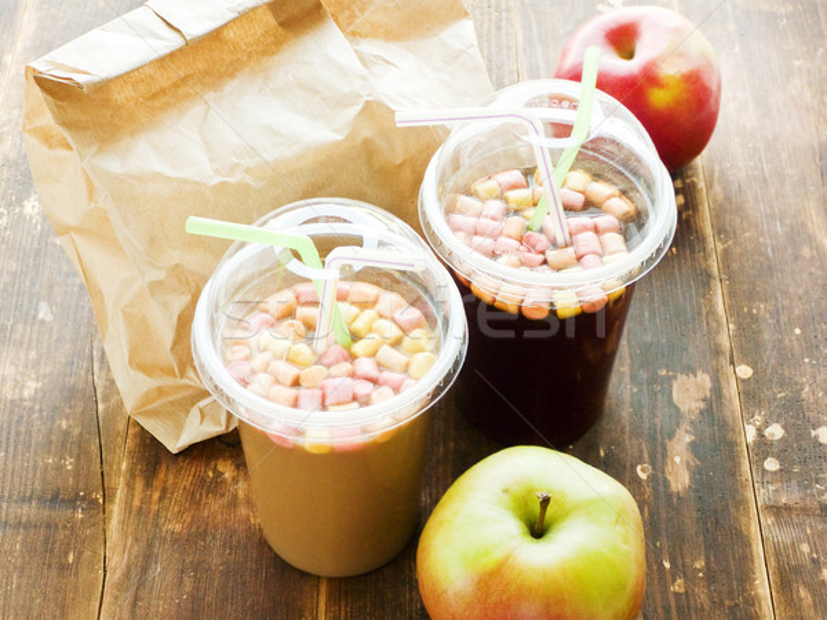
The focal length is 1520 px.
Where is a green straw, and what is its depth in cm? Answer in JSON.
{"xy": [576, 130], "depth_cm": 58.2}
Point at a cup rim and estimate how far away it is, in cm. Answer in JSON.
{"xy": [346, 416], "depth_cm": 51.8}
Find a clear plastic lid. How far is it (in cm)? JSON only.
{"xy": [288, 270], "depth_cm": 58.5}
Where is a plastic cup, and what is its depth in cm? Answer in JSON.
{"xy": [324, 449], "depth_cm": 53.2}
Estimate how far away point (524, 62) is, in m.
0.741
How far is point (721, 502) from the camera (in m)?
0.603
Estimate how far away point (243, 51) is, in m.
0.610
